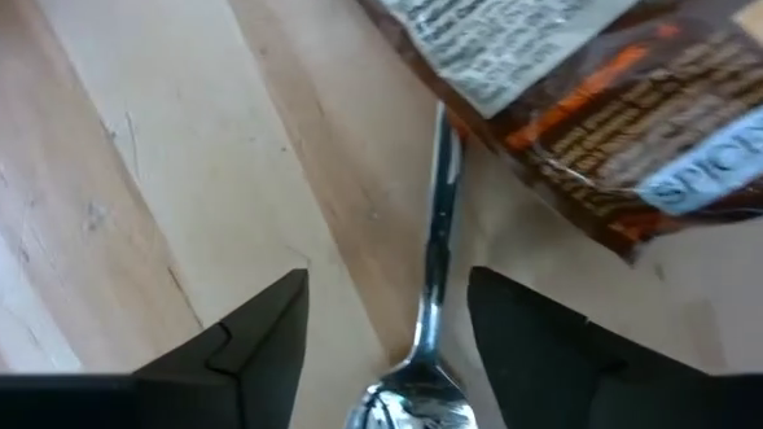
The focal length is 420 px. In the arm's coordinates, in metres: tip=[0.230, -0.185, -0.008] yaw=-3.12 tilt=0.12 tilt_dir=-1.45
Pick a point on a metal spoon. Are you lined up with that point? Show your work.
Metal spoon: at (442, 233)
Going straight down, the gripper lands at: (388, 272)
Gap right in the picture ~ 0.014 m
Gap up in the picture ~ 0.012 m
Picture right, in the arm's axes = (cos(yaw), sin(yaw)) = (cos(-3.12), sin(-3.12)) = (-1.000, -0.022)
Picture up, in the arm's axes = (-sin(yaw), cos(yaw)) = (0.022, -1.000)
Move = gap right * picture right + gap up * picture up = 0.014 * (-1.000, -0.022) + 0.012 * (0.022, -1.000) = (-0.014, -0.012) m
New position = tip + move = (0.230, -0.185) + (-0.014, -0.012) = (0.216, -0.197) m
Distance to move = sqrt((-0.014)**2 + (-0.012)**2) = 0.018 m
Lined up (within 0.02 m)? 0.018 < 0.02, so yes
